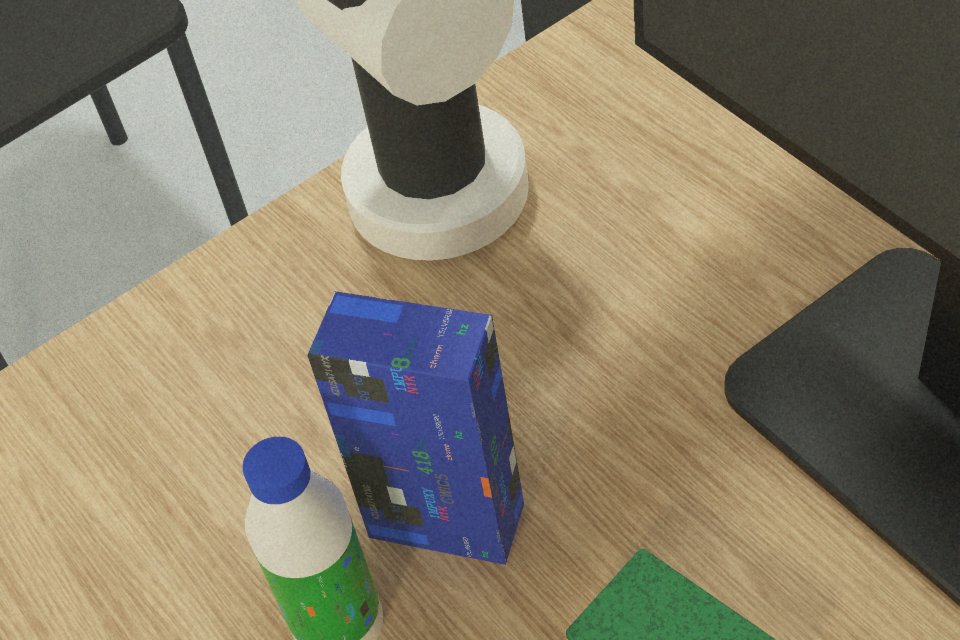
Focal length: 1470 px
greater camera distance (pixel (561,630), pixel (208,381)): pixel (208,381)
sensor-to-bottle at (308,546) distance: 71.0 centimetres
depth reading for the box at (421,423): 73.1 centimetres
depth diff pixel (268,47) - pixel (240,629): 159.7 centimetres
